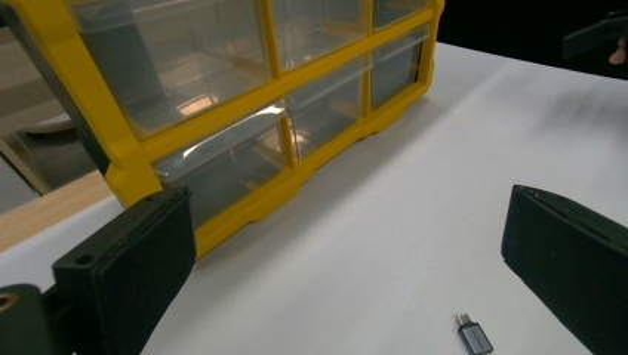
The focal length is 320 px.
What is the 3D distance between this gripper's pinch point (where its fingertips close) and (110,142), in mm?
147

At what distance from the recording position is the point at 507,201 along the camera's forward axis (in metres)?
0.30

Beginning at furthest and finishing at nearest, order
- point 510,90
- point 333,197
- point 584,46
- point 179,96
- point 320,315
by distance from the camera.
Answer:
1. point 510,90
2. point 584,46
3. point 333,197
4. point 320,315
5. point 179,96

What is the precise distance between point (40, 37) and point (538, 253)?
0.20 m

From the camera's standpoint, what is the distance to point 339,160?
14.49 inches

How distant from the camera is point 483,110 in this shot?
428mm

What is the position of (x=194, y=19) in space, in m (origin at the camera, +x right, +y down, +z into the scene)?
(-0.072, -0.095, 0.193)

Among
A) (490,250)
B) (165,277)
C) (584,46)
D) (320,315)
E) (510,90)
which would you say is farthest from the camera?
(510,90)

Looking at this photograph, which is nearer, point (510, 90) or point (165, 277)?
point (165, 277)

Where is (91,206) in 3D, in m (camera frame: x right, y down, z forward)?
(-0.237, 0.032, 0.339)

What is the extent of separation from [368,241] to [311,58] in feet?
0.55

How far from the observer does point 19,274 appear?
11.03 inches

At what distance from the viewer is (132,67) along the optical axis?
0.18 metres

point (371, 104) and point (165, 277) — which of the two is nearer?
point (165, 277)

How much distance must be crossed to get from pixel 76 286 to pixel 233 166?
220mm

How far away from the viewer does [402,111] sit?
0.42 meters

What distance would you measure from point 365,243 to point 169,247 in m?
0.22

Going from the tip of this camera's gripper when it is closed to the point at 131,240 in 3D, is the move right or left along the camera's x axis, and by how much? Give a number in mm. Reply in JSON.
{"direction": "left", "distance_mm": 47}

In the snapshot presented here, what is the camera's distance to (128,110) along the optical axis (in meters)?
0.19

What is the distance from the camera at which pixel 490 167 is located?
1.118 ft

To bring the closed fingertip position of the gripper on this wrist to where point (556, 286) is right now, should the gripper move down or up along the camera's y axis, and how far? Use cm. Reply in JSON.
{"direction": "down", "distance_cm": 1.9}

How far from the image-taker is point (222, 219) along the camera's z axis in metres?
0.28

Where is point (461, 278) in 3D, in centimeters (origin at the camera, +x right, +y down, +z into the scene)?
(11.5, 8.0, 24.9)

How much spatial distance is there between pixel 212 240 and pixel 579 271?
0.25m

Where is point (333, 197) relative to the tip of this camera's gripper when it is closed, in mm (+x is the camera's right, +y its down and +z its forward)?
(10, 14, 212)

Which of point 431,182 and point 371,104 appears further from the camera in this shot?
point 371,104
